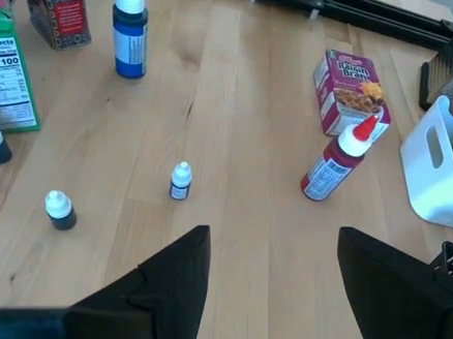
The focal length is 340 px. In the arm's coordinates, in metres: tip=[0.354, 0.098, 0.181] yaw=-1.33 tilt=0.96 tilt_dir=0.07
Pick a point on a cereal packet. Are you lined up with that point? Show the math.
Cereal packet: pixel (352, 88)
Spot straight below the gripper: (201, 337)
Gap right in the image ≈ 0.164 m
Gap up in the image ≈ 0.292 m
Image right, in the arm's axes = (cos(yaw), sin(yaw)) = (cos(-1.33), sin(-1.33)) = (0.238, -0.971)
Image up, in the arm's axes = (-sin(yaw), cos(yaw)) = (0.971, 0.238)
Move = gap right × image right + gap up × image up = 0.164 × (0.238, -0.971) + 0.292 × (0.971, 0.238) = (0.323, -0.090) m
Target = tip + move = (0.354, 0.098) + (0.323, -0.090) = (0.677, 0.008) m
Length of the move = √(0.323² + (-0.090)²) = 0.335 m
Lined up (within 0.02 m)? 0.335 ≥ 0.02, so no
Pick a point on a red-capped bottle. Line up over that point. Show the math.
Red-capped bottle: pixel (337, 164)
Spot straight below the gripper: (201, 337)
Gap right in the image ≈ 0.109 m
Gap up in the image ≈ 0.145 m
Image right, in the arm's axes = (cos(yaw), sin(yaw)) = (cos(-1.33), sin(-1.33)) = (0.238, -0.971)
Image up, in the arm's axes = (-sin(yaw), cos(yaw)) = (0.971, 0.238)
Move = gap right × image right + gap up × image up = 0.109 × (0.238, -0.971) + 0.145 × (0.971, 0.238) = (0.167, -0.071) m
Target = tip + move = (0.354, 0.098) + (0.167, -0.071) = (0.521, 0.027) m
Length of the move = √(0.167² + (-0.071)²) = 0.181 m
Already lined up (within 0.02 m)? 0.181 ≥ 0.02, so no
